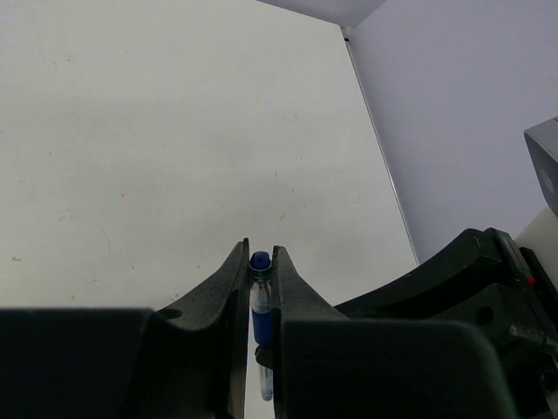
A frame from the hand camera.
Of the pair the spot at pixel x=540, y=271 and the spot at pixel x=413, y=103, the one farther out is the spot at pixel x=413, y=103.
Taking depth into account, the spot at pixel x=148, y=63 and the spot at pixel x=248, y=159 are 17 cm apart.
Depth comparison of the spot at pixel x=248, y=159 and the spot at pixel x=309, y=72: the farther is the spot at pixel x=309, y=72.
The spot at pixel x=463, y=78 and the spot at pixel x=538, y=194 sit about 24 cm from each other.
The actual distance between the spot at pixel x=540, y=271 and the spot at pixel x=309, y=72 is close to 54 cm.
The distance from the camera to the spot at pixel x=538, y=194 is 56 cm.
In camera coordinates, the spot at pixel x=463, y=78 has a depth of 61 cm.
